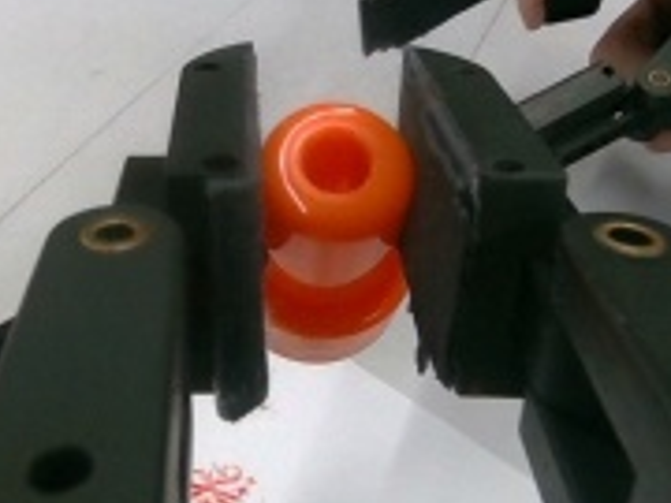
(1) What's the camera's distance to the stamp seen at (333,229)? A rough figure will do.
Solution: about 10 cm
(2) Please tell me whether pixel (594,5) or pixel (661,158) is farther from the camera.
Solution: pixel (661,158)
(3) Along the viewing direction, how far away is pixel (54,389)? A rough figure will do.
Solution: about 6 cm
(4) Which is farther away in this picture, pixel (423,381) or pixel (486,46)?
Solution: pixel (486,46)
(5) Estimate the camera's range to pixel (273,400). A rough figure will do.
Solution: about 21 cm
(6) Please tell me the depth of pixel (95,42) as seen from the camera. A rough figure will do.
Solution: about 29 cm
